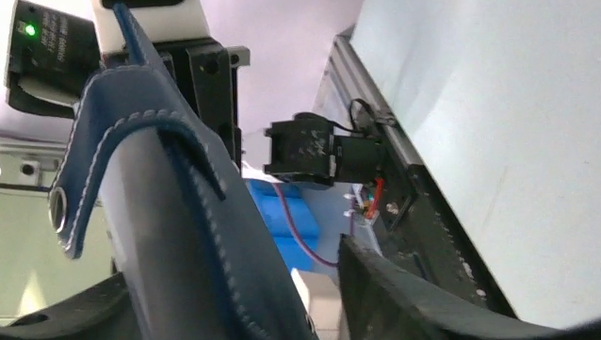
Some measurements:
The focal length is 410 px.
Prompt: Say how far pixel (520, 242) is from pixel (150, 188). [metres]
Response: 0.327

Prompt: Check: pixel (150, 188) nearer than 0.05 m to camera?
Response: No

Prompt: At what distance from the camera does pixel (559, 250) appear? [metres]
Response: 0.299

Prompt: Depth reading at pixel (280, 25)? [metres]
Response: 0.733

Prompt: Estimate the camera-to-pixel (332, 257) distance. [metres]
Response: 0.701

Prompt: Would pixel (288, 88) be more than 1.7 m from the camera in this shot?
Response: No

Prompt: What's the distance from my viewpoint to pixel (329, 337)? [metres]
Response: 0.630

